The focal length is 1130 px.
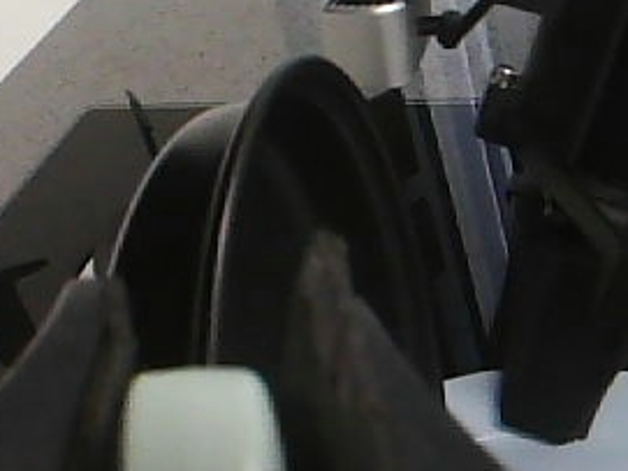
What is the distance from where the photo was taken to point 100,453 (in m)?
0.093

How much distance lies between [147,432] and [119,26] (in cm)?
76.9

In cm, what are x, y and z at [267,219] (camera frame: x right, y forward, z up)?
(-0.9, 23.2, 0.3)

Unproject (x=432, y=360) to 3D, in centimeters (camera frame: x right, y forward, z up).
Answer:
(2.9, 28.8, -3.0)

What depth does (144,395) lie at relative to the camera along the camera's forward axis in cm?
9.8

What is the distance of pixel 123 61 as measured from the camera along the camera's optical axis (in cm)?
78.3

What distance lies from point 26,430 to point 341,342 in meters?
0.031

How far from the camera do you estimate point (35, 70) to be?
2.655ft

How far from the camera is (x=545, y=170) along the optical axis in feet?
1.020

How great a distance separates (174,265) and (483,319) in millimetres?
346

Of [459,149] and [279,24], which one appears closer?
[459,149]

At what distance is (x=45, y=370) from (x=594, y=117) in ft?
0.765

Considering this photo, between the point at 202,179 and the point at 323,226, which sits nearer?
the point at 202,179

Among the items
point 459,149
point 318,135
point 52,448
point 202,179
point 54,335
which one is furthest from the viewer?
point 459,149

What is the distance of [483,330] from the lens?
482 millimetres

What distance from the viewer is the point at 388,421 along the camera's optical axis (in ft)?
0.306

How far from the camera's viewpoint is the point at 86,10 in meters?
0.876

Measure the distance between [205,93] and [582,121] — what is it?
1.434 ft

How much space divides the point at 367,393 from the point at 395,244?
17.6 cm

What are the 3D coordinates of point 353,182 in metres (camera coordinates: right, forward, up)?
(0.009, 0.258, 0.012)

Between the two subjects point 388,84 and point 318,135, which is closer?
point 318,135

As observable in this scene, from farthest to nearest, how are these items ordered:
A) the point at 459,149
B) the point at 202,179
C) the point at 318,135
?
1. the point at 459,149
2. the point at 318,135
3. the point at 202,179

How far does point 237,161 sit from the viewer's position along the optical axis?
16.9 centimetres
